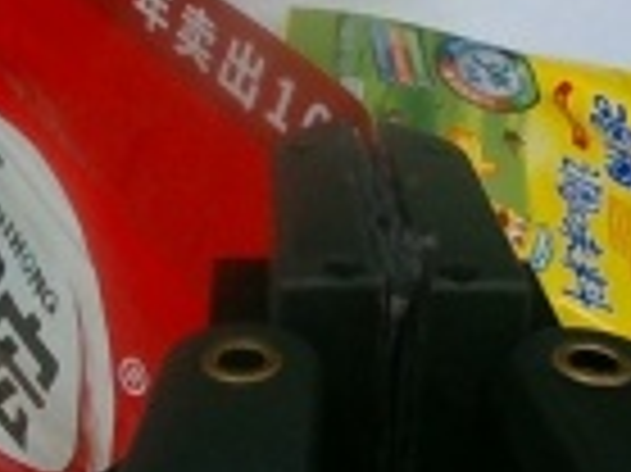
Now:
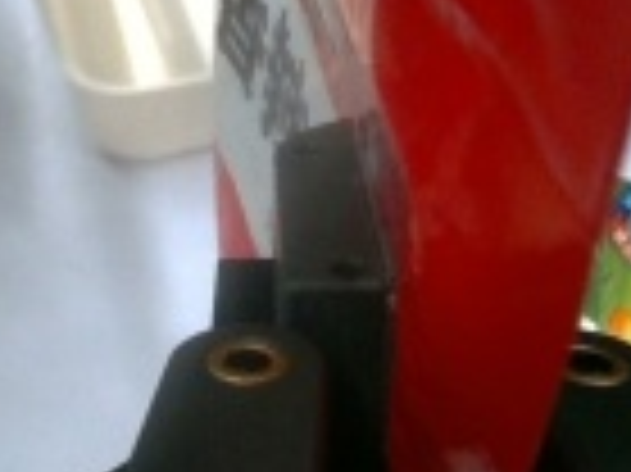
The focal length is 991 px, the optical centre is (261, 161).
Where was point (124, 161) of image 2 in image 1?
out of view
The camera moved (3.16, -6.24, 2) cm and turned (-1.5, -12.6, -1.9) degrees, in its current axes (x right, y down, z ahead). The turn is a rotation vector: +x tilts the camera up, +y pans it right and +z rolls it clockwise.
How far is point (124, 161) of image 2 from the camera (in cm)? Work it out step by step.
Same point in image 1: out of view, so can't triangulate
Depth ≈ 35.9 cm
